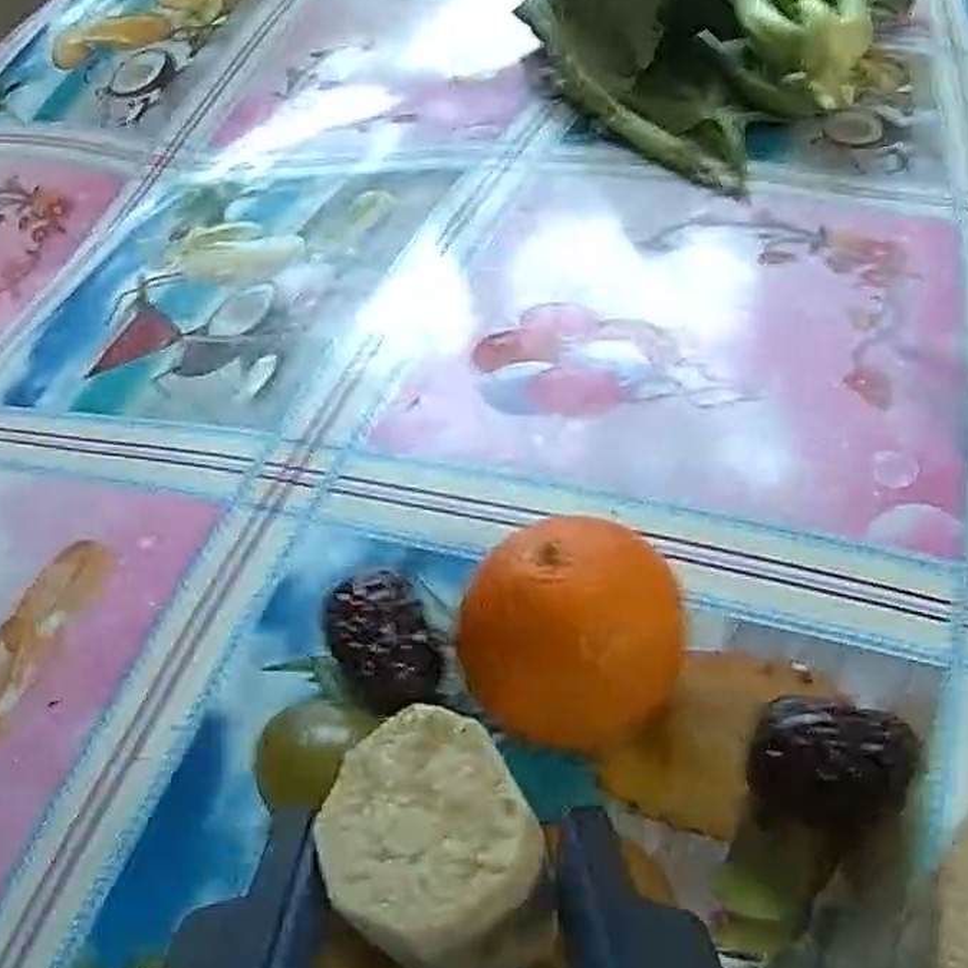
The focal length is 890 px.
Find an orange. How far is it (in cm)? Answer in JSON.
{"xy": [570, 636], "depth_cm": 12.3}
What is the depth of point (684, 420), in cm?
17.5
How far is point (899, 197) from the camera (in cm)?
20.9
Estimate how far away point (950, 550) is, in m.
0.145
